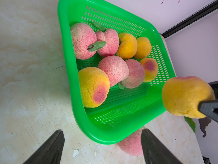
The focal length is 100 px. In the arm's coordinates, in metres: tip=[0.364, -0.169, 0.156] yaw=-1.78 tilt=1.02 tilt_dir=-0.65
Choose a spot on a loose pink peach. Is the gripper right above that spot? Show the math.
Loose pink peach: at (129, 146)
Going straight down, the gripper lands at: (60, 130)
Error right in the image: about 0.140 m
Error up in the image: about -0.031 m
Image right, in the arm's axes = (cos(yaw), sin(yaw)) = (cos(-1.78), sin(-1.78)) = (-0.208, -0.978)
Image up, in the arm's axes = (-sin(yaw), cos(yaw)) = (0.978, -0.208)
Move = error right * image right + error up * image up = 0.140 * (-0.208, -0.978) + (-0.031) * (0.978, -0.208) = (-0.059, -0.130) m
New position = tip + move = (0.364, -0.169) + (-0.059, -0.130) = (0.305, -0.299) m
Distance to move = sqrt((-0.059)^2 + (-0.130)^2) = 0.143 m
Lined up (within 0.02 m)? 0.143 >= 0.02, so no
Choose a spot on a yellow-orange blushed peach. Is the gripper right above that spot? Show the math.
Yellow-orange blushed peach: at (181, 96)
Going straight down, the gripper lands at: (60, 130)
Error right in the image: about 0.146 m
Error up in the image: about 0.048 m
Image right, in the arm's axes = (cos(yaw), sin(yaw)) = (cos(-1.78), sin(-1.78)) = (-0.208, -0.978)
Image up, in the arm's axes = (-sin(yaw), cos(yaw)) = (0.978, -0.208)
Move = error right * image right + error up * image up = 0.146 * (-0.208, -0.978) + 0.048 * (0.978, -0.208) = (0.017, -0.153) m
New position = tip + move = (0.364, -0.169) + (0.017, -0.153) = (0.381, -0.322) m
Distance to move = sqrt(0.017^2 + (-0.153)^2) = 0.154 m
Lined up (within 0.02 m)? 0.154 >= 0.02, so no
